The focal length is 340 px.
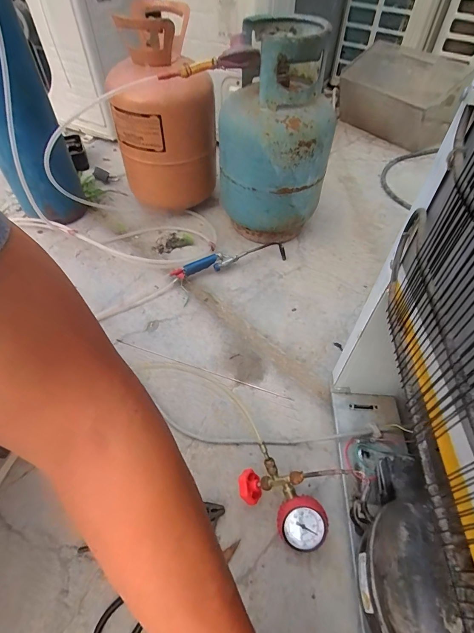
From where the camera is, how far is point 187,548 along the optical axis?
0.21 meters

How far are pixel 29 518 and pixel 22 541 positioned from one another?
2.7 centimetres

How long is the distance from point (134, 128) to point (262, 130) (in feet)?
0.99

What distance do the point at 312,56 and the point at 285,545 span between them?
0.77 m

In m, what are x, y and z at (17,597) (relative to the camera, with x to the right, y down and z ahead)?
(-0.279, 0.357, 0.426)

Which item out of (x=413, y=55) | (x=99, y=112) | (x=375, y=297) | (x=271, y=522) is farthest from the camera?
(x=413, y=55)

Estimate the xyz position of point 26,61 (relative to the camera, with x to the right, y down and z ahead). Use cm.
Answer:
(-44.5, -54.0, 71.0)

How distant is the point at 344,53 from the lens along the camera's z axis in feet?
5.15

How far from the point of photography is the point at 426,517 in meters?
0.32

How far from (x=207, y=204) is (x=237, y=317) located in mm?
452

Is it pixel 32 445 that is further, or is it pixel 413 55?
pixel 413 55

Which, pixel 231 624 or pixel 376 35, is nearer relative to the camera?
pixel 231 624

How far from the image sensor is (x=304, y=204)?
0.77m

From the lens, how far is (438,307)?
0.687 ft

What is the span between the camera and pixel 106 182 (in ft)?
3.54

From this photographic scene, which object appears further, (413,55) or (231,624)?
(413,55)

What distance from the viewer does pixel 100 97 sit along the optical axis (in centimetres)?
111.1

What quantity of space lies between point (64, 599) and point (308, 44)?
34.91 inches

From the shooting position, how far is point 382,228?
0.92 metres

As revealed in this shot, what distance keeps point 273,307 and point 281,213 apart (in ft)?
0.70

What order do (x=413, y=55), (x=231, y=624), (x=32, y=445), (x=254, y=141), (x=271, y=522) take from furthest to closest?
(x=413, y=55) → (x=254, y=141) → (x=271, y=522) → (x=231, y=624) → (x=32, y=445)

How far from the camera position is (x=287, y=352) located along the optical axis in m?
0.66

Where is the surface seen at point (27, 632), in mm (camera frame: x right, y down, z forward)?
(-254, 382, 406)
